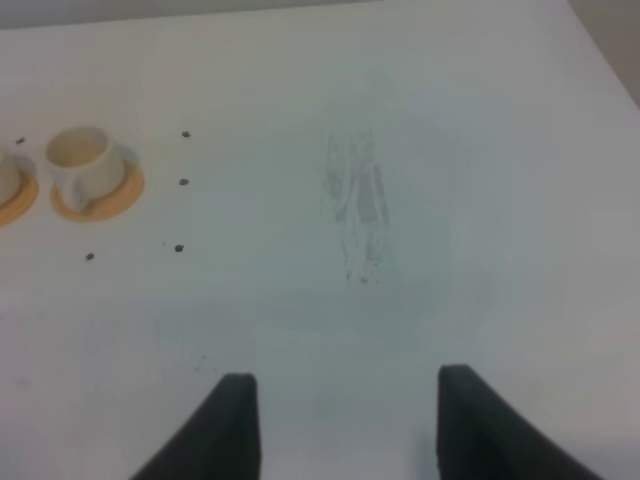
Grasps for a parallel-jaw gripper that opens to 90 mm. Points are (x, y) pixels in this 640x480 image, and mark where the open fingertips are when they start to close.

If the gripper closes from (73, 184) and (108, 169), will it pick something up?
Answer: No

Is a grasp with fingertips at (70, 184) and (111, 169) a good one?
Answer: No

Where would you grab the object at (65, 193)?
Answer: [[42, 194], [137, 160]]

